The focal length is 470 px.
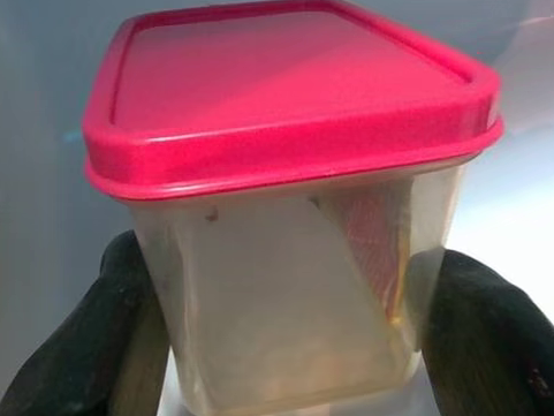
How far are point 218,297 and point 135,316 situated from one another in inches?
0.61

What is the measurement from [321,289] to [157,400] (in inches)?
1.47

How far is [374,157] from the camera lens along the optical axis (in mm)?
64

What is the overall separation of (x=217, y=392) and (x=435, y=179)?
6.2 cm

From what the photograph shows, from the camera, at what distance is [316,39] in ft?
0.331

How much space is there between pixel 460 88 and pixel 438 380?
0.053 metres

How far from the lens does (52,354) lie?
2.38 inches

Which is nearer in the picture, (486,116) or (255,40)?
(486,116)

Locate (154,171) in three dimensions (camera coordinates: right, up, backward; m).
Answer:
(-0.016, 0.005, -0.060)

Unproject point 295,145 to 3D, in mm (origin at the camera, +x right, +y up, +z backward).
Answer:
(2, 8, -62)

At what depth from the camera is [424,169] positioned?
0.218ft

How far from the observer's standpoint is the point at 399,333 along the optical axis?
3.63 inches

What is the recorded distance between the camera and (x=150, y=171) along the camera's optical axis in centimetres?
6.0

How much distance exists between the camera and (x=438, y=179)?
7.0 cm

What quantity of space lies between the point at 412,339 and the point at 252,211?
1.87 inches

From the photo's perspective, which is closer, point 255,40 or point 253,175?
point 253,175

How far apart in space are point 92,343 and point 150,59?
0.059 metres

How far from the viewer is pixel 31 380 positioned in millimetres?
58

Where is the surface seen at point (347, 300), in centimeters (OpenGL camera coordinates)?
(1.3, -1.7, -8.7)

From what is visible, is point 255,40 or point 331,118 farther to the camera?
point 255,40

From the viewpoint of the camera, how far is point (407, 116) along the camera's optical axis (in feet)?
0.206
